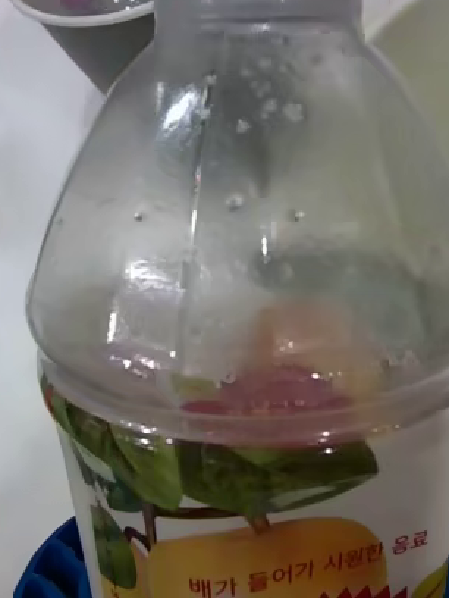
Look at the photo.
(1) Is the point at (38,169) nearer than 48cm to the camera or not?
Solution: No
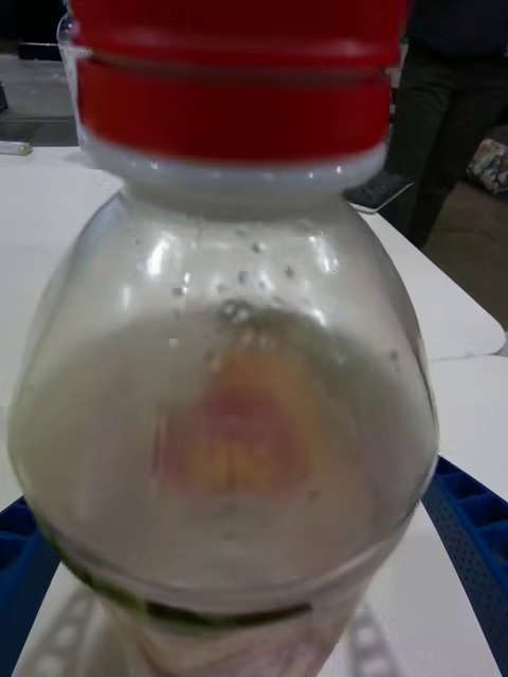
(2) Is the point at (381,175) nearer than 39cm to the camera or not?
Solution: No
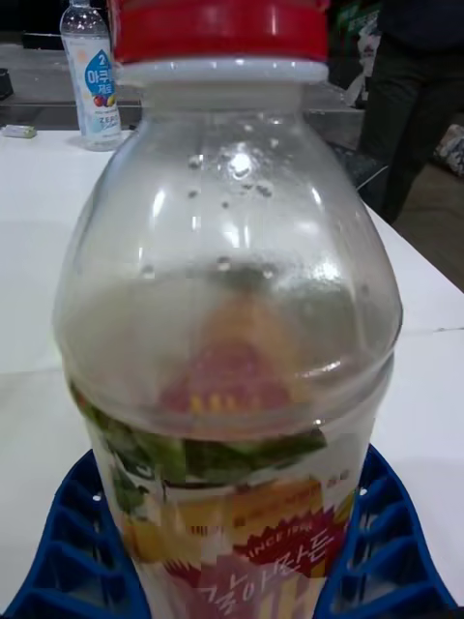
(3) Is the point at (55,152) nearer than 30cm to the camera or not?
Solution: No
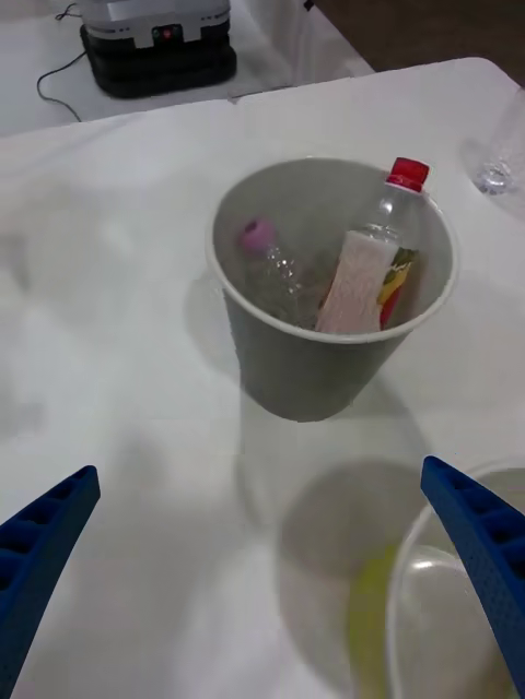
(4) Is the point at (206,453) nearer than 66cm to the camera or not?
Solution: Yes
